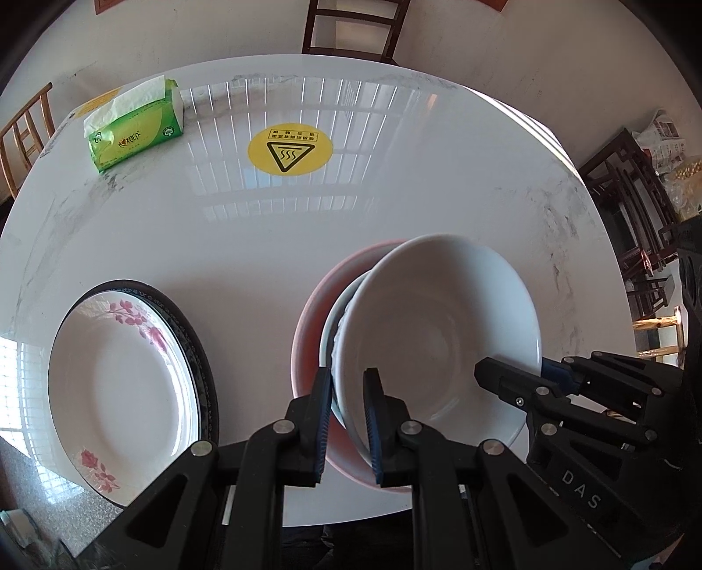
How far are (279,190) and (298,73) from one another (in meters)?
0.288

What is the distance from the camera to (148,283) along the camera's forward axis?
19.9 cm

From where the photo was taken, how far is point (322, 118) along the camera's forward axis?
0.966 feet

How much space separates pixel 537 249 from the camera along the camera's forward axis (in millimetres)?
299

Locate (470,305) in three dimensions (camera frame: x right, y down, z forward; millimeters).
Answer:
(75, 2, 150)

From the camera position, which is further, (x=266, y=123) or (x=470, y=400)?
(x=266, y=123)

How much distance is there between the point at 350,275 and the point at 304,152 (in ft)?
0.668

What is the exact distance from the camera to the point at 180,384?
161mm

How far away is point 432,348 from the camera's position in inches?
6.21

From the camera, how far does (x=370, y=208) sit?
0.855 ft

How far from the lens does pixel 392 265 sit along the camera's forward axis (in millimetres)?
125

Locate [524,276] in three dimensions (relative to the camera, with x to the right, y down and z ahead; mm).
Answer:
(220, -33, 278)

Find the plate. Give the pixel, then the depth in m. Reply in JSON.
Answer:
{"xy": [307, 333], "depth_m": 0.140}

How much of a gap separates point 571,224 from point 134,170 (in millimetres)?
690

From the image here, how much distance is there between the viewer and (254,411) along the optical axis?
0.620ft

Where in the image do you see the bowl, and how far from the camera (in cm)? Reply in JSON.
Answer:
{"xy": [439, 333], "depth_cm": 15.8}

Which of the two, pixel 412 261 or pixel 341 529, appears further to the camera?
pixel 341 529

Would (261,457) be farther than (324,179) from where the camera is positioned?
No

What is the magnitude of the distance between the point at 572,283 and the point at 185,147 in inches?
22.42
